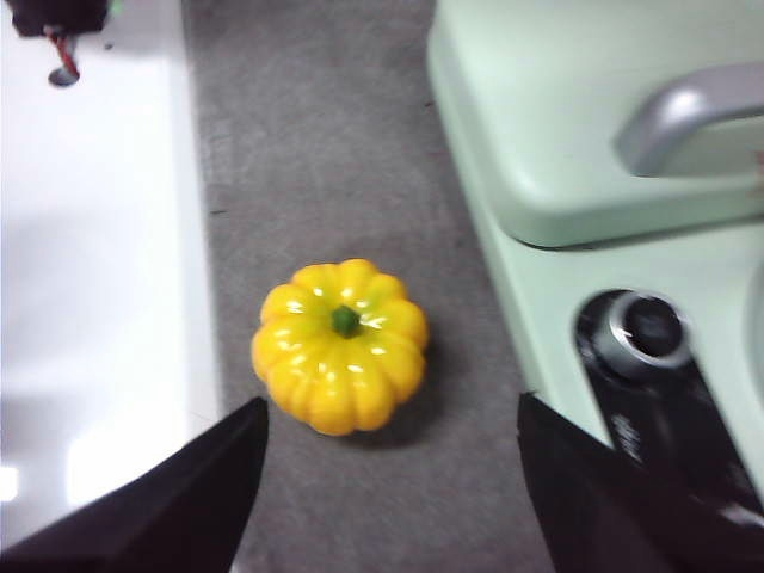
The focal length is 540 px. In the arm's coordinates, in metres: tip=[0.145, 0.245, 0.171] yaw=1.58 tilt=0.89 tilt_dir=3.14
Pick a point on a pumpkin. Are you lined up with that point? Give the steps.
Pumpkin: at (342, 346)
Where the gripper would land, going straight down: (383, 506)
Offset right in the picture ≈ -0.020 m
Offset up in the picture ≈ 0.057 m
Picture right, in the arm's axes = (cos(yaw), sin(yaw)) = (cos(1.58), sin(1.58)) = (-0.009, 1.000)
Picture up, in the arm's axes = (-sin(yaw), cos(yaw)) = (-1.000, -0.009)
Move = offset right · picture right + offset up · picture up = -0.020 · (-0.009, 1.000) + 0.057 · (-1.000, -0.009) = (-0.057, -0.021) m
Goal = tip + move = (0.145, 0.245) + (-0.057, -0.021) = (0.088, 0.224) m
Length of the move = √((-0.057)² + (-0.021)²) = 0.061 m
Lined up (within 0.02 m)? 0.061 ≥ 0.02, so no
